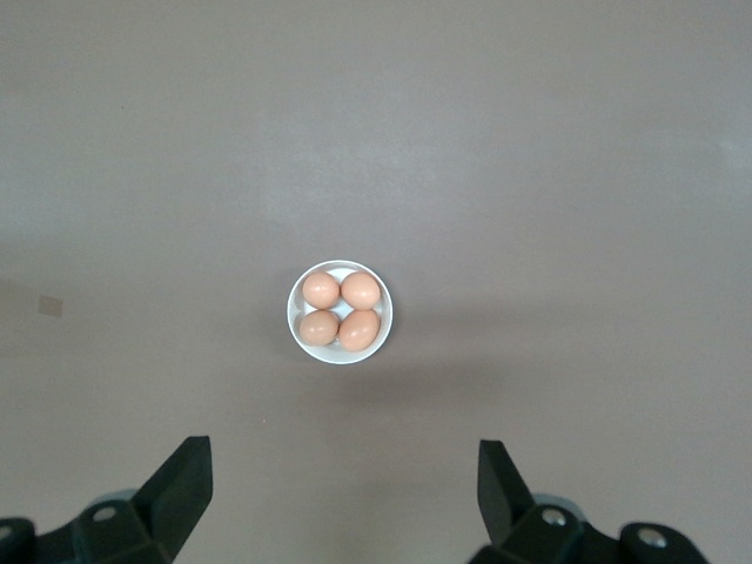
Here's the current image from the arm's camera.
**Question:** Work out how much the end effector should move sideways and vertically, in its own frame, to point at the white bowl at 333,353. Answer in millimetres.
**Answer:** Left: 39 millimetres, down: 64 millimetres.

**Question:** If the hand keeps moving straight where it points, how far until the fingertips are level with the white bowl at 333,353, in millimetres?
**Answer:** Approximately 366 millimetres.

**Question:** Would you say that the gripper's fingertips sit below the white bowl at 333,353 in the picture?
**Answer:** Yes.

